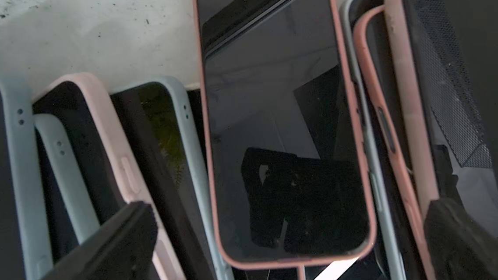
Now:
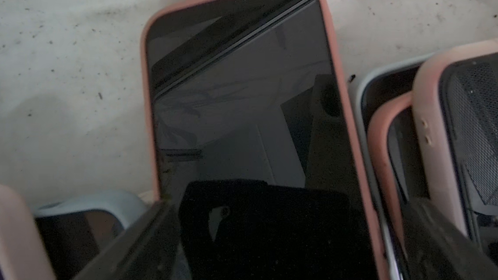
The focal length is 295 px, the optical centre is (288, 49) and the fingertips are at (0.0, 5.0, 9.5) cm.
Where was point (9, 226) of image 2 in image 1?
[97, 94]
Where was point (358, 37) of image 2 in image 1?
out of view
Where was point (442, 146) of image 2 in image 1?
[402, 30]
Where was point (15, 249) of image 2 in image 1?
[101, 108]
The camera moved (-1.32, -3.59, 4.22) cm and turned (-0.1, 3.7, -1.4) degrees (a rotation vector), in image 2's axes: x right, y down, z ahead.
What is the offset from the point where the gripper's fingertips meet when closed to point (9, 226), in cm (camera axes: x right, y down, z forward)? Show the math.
Same point in image 1: (97, 94)
Lens distortion: small
With the camera's turn undone = (97, 94) rotated by (0.1, -3.7, 1.4) degrees = (68, 90)
Shift in y = 90 − 226 = -136 px
Pixels from centre = 90 − 49 = 41 px
Depth = (focal length × move down − pixels from centre × move ahead) ÷ shift = (295 × (-3.59) − 41 × 4.22) ÷ (-136) = (-1059.05 − 173.02) ÷ (-136) = -1232.07 ÷ (-136) = 9.1 cm
Right of the camera ≈ -8.7 cm
Down from the camera ≈ 5.1 cm
Offset = (right, down, depth) − fingertips = (-8.7, 5.1, 9.1) − (0.0, 5.0, 9.5) = (-8.7, 0.1, -0.4) cm
Would closing now pinch that exact spot? no
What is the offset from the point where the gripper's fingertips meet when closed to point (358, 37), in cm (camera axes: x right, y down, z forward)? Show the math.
Same point in image 1: out of view, so can't triangulate
Depth by eye ≈ 13.2 cm
Right of the camera = (x − centre x) × depth ÷ focal length = (358 − 288) × 13.2 ÷ 295 = 3.1 cm
Down from the camera = (y − centre y) × depth ÷ focal length = (37 − 49) × 13.2 ÷ 295 = -0.5 cm
Offset = (right, down, depth) − fingertips = (3.1, -0.5, 13.2) − (0.0, 5.0, 9.5) = (3.1, -5.5, 3.7) cm
Would closing now pinch that exact spot? no
